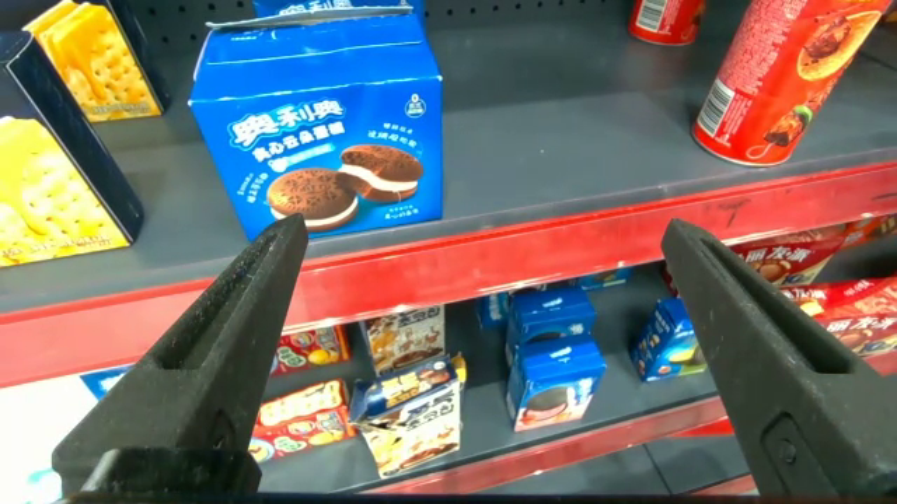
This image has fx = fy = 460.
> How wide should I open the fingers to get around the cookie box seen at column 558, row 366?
approx. 12.1 cm
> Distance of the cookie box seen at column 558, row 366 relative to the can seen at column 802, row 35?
approx. 37.2 cm
